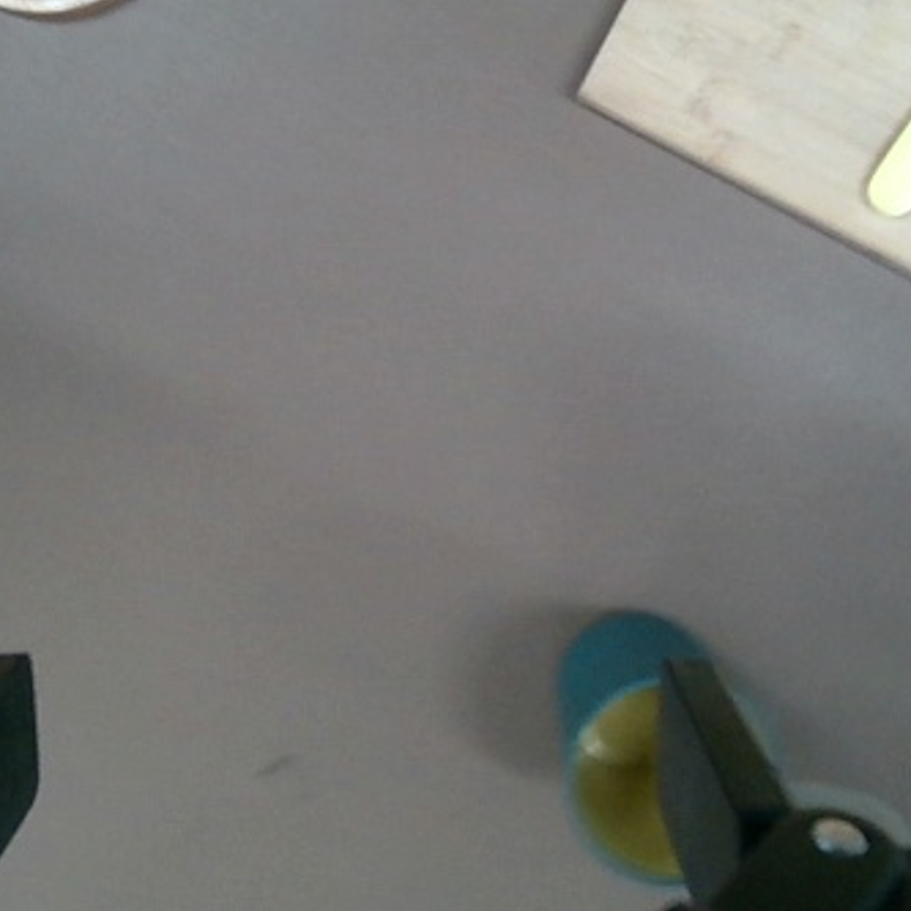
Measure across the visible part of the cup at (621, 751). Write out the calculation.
Real span ≈ 10.9 cm
Endpoints: (609, 863), (637, 613)
Span in pixels = √((637 − 609)² + (863 − 613)²) = 252 px
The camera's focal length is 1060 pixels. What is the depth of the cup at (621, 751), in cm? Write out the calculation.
Depth = focal length × real span ÷ span in pixels = 1060 × 10.9 ÷ 252 = 45.8 cm
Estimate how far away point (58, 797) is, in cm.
52.3
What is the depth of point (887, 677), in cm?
49.2
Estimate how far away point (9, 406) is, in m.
0.519
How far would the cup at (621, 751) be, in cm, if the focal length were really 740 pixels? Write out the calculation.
Depth = focal length × real span ÷ span in pixels = 740 × 10.9 ÷ 252 = 32.0 cm
